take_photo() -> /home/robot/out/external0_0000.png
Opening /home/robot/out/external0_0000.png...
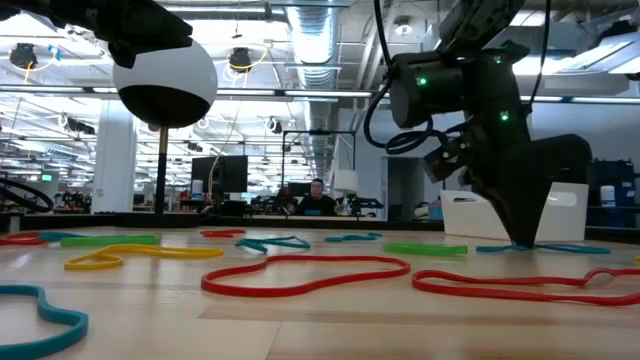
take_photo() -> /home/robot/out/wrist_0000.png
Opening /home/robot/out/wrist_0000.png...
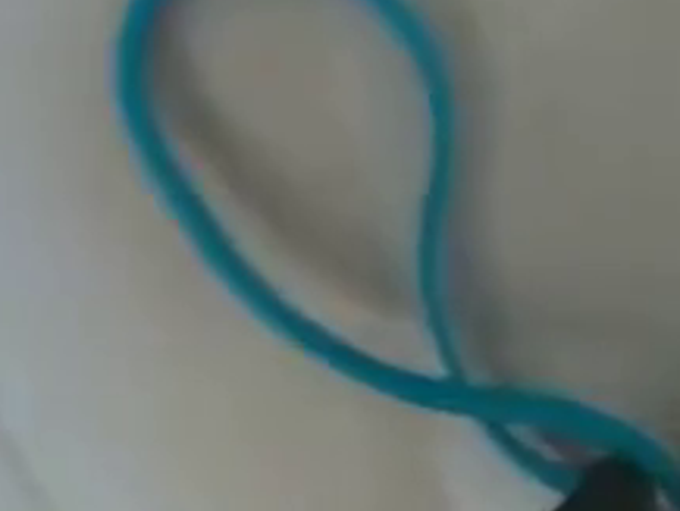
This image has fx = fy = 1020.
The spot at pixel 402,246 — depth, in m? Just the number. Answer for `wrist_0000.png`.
0.087
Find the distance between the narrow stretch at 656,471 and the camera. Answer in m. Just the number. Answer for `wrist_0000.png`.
0.093
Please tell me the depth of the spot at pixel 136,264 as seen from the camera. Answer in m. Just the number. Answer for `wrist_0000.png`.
0.096
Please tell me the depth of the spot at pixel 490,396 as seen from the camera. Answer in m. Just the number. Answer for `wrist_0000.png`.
0.092
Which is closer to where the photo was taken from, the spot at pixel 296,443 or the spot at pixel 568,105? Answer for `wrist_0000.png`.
spot at pixel 568,105
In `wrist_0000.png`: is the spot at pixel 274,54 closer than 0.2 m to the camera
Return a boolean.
True
